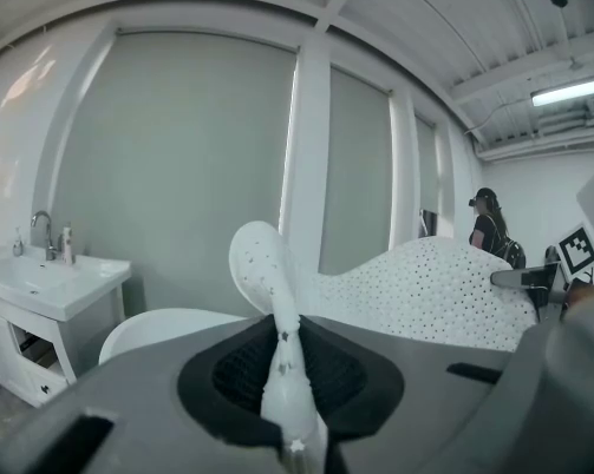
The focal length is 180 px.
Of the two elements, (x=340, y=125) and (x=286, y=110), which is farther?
(x=340, y=125)

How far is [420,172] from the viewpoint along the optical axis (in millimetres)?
1719

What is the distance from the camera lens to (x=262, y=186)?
104.9 centimetres

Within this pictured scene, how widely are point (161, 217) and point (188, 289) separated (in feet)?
1.467

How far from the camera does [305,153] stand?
100.9cm

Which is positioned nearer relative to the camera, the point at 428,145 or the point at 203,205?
the point at 203,205

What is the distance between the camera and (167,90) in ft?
2.508

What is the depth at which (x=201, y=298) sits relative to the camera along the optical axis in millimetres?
949

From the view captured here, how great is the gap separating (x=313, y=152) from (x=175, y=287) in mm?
1158

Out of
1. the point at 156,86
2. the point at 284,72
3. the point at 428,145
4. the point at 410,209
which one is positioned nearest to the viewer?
the point at 156,86

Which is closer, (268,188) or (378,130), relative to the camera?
(268,188)

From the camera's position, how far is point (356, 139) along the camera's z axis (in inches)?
52.15

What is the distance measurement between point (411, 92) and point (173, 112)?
220.9 cm

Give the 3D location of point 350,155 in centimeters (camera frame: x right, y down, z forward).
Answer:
(42.6, -64.4, 130.6)

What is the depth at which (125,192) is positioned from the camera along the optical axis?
29.43 inches

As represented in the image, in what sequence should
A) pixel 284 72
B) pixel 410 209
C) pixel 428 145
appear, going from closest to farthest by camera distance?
pixel 284 72 < pixel 410 209 < pixel 428 145

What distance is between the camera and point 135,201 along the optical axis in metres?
0.775

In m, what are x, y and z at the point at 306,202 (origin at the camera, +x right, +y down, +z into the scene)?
(0.056, -0.203, 1.023)

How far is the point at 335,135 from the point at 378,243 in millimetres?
956

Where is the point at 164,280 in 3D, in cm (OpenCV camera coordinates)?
(-75.8, 25.7, 86.4)

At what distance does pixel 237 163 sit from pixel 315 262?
761 millimetres

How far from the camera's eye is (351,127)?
1.302 meters

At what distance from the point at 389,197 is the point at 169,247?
67.57 inches
